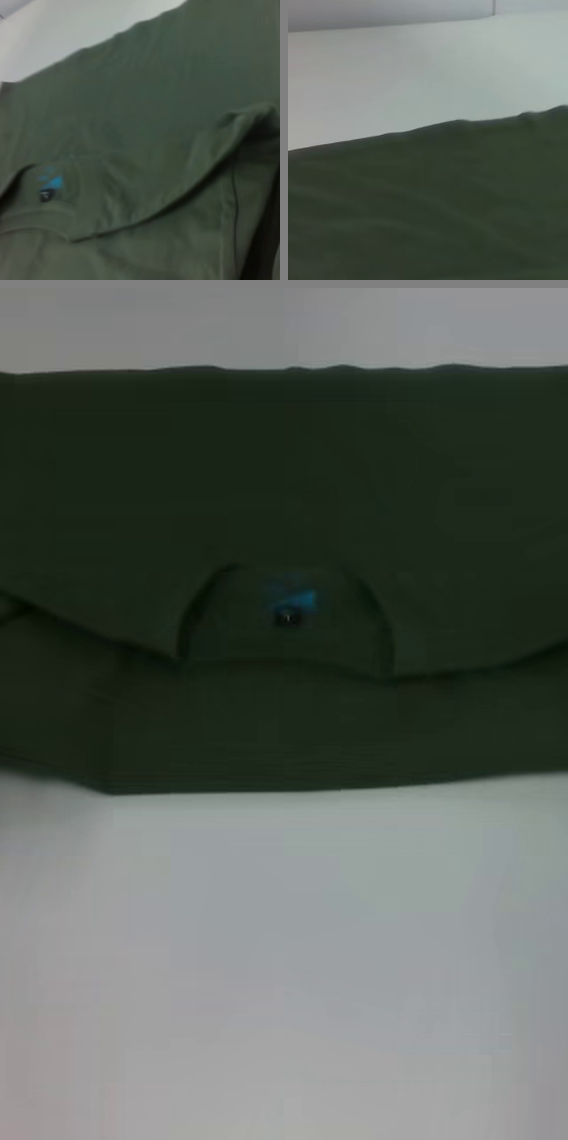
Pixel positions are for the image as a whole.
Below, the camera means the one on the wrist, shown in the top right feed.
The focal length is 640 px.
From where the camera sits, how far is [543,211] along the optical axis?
432 mm

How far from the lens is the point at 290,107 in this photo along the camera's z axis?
626 mm

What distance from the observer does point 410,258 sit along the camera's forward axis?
1.251 feet

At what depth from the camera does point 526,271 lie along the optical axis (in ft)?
1.178

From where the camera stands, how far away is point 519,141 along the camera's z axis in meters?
0.545

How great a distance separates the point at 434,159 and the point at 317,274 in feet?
0.566

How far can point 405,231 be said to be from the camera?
1.350ft

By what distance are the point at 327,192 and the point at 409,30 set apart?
0.499 meters

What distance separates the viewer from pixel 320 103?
639 millimetres

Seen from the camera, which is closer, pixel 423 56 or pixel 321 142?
pixel 321 142

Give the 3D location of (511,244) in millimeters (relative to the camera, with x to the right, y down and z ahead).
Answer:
(52, 65, 394)

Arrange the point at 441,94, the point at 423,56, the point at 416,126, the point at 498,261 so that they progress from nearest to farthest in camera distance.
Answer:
1. the point at 498,261
2. the point at 416,126
3. the point at 441,94
4. the point at 423,56

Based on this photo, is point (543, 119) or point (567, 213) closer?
point (567, 213)

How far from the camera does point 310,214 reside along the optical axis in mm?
433

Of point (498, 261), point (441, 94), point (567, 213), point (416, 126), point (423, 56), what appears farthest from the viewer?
point (423, 56)

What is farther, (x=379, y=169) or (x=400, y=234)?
(x=379, y=169)

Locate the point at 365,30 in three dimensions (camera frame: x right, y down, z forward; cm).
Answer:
(-8.5, -15.0, 91.3)

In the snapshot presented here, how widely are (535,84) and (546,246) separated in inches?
13.24

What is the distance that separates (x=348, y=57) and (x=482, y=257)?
461 mm

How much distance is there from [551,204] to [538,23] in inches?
22.89

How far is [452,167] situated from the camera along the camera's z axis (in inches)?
19.65

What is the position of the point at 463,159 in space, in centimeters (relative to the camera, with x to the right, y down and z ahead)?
(2.8, 1.6, 51.4)

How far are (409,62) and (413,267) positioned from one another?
436mm
